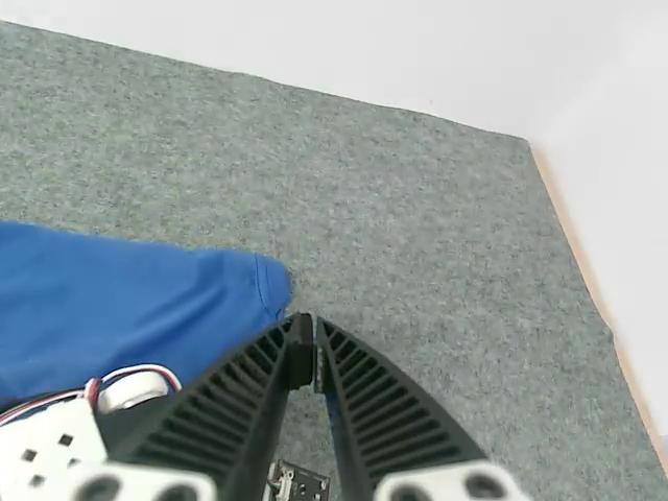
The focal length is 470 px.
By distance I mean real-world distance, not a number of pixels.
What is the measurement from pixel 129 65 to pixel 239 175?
0.18 m

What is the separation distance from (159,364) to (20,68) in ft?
1.09

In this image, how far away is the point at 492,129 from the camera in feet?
2.18

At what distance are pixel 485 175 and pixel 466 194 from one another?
0.176 ft

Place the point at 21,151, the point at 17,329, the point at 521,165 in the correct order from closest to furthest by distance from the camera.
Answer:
1. the point at 17,329
2. the point at 21,151
3. the point at 521,165

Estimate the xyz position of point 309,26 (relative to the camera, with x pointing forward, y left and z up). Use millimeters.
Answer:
(523, 22, 242)

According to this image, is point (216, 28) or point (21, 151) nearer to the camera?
point (21, 151)

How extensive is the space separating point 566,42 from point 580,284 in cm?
28.4

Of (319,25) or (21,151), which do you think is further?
(319,25)

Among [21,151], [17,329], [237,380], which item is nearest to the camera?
[237,380]

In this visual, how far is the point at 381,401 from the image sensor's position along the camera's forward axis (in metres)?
0.10

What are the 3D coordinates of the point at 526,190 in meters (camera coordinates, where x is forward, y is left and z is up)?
(0.617, -0.255, 0.073)

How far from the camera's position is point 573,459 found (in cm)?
42.6

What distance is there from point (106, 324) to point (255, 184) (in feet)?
0.64

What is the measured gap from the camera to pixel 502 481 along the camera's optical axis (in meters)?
0.07

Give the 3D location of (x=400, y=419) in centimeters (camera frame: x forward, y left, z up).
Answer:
(9.2, -1.4, -3.3)

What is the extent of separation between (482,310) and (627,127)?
296mm

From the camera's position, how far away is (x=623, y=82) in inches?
22.41

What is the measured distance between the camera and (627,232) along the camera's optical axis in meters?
0.56

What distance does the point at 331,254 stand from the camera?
46.1cm

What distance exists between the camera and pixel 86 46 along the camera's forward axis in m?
0.50

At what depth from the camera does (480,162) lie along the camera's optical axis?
617 millimetres

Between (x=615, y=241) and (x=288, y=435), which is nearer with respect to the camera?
(x=288, y=435)
